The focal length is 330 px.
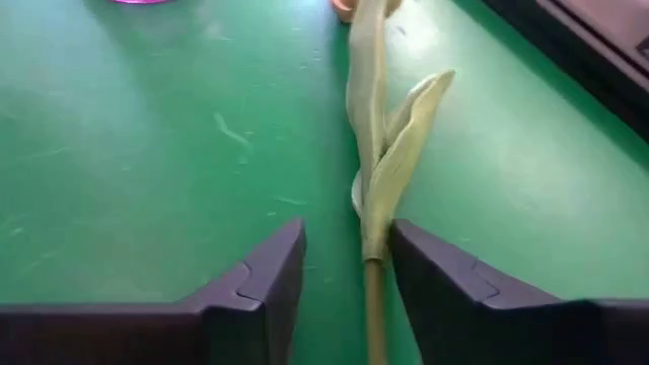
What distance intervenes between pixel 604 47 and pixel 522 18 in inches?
1.60

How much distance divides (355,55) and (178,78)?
0.071 m

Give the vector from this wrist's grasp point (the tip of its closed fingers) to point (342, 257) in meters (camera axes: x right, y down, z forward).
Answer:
(-0.004, 0.007, 0.000)

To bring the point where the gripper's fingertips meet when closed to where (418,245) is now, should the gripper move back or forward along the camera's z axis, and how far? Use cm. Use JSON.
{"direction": "back", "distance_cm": 2.4}

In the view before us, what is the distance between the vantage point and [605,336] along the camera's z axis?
0.037 metres

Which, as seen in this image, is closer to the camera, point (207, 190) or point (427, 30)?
point (207, 190)

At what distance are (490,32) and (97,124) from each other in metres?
0.188

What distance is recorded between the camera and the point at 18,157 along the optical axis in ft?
0.353

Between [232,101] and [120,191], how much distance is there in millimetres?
51

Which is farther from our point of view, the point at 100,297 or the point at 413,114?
the point at 413,114

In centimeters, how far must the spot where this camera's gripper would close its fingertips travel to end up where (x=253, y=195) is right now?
3.8

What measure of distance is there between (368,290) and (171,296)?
0.059 metres

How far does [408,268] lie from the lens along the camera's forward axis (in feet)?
0.303

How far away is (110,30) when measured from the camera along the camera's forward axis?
135 millimetres

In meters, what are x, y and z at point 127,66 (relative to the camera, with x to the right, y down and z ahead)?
(-0.077, -0.045, 0.129)

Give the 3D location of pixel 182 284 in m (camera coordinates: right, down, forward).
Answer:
(-0.042, 0.031, 0.099)

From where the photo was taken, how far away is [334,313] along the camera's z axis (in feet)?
0.334

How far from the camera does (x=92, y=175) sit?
4.27 inches

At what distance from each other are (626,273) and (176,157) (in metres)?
0.171

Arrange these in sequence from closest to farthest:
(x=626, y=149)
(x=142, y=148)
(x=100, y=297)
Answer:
(x=100, y=297) → (x=142, y=148) → (x=626, y=149)

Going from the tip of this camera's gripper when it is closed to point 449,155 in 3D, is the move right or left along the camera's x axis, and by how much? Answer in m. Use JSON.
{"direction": "right", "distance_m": 0.041}

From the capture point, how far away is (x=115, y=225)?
0.103m

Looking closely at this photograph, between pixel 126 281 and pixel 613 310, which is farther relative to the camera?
pixel 126 281

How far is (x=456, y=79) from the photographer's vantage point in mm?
154

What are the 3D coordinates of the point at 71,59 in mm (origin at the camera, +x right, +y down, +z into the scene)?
(-97, -46, 126)

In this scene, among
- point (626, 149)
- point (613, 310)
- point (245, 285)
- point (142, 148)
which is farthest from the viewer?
point (626, 149)

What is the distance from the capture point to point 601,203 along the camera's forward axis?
0.136m
